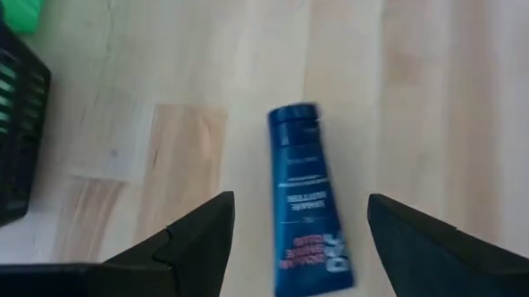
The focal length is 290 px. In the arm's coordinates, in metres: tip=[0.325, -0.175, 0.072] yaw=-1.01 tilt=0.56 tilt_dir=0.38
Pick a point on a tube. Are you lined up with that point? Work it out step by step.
Tube: pixel (306, 201)
Going straight down, the gripper lands at: (284, 208)
Offset right in the image ≈ 0.013 m
Offset up in the image ≈ 0.004 m
Image right, in the arm's axes = (cos(yaw), sin(yaw)) = (cos(-1.01), sin(-1.01)) = (0.532, -0.847)
Image up, in the arm's axes = (-sin(yaw), cos(yaw)) = (0.847, 0.532)
Move = offset right × image right + offset up × image up = 0.013 × (0.532, -0.847) + 0.004 × (0.847, 0.532) = (0.010, -0.009) m
Goal = tip + move = (0.325, -0.175) + (0.010, -0.009) = (0.335, -0.184) m
Length of the move = √(0.010² + (-0.009)²) = 0.013 m
Lined up (within 0.02 m)? 0.013 < 0.02, so yes
